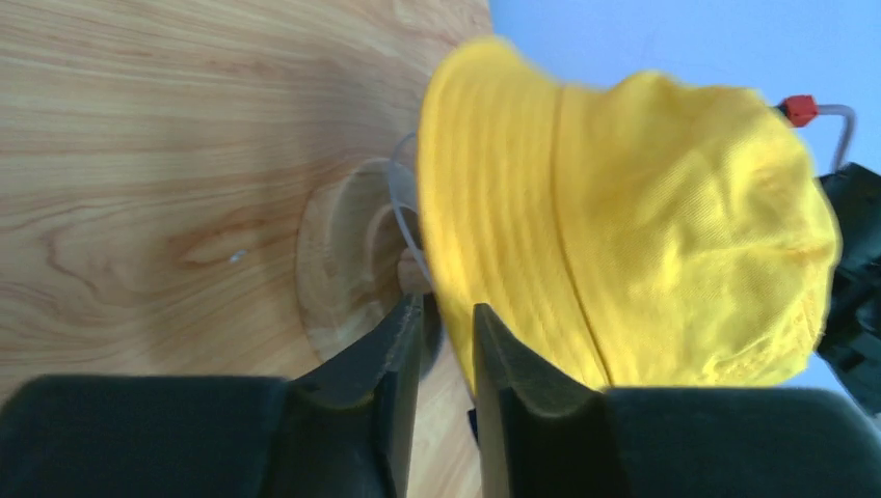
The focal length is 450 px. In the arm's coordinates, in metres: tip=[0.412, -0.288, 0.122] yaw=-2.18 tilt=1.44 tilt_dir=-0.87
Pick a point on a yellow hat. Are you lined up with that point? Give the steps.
Yellow hat: pixel (629, 218)
Where the gripper would land if it went straight down: (224, 336)
Gap right in the picture ≈ 0.032 m
Gap up in the picture ≈ 0.037 m
Picture right, in the arm's axes = (cos(yaw), sin(yaw)) = (cos(-2.18), sin(-2.18)) = (-0.572, -0.820)
Picture up, in the arm's axes = (-sin(yaw), cos(yaw)) = (0.820, -0.572)
Move = gap right × picture right + gap up × picture up = 0.032 × (-0.572, -0.820) + 0.037 × (0.820, -0.572) = (0.012, -0.047) m
New position = tip + move = (0.412, -0.288) + (0.012, -0.047) = (0.424, -0.335) m
Length of the move = √(0.012² + (-0.047)²) = 0.049 m
Lined up (within 0.02 m)? 0.049 ≥ 0.02, so no
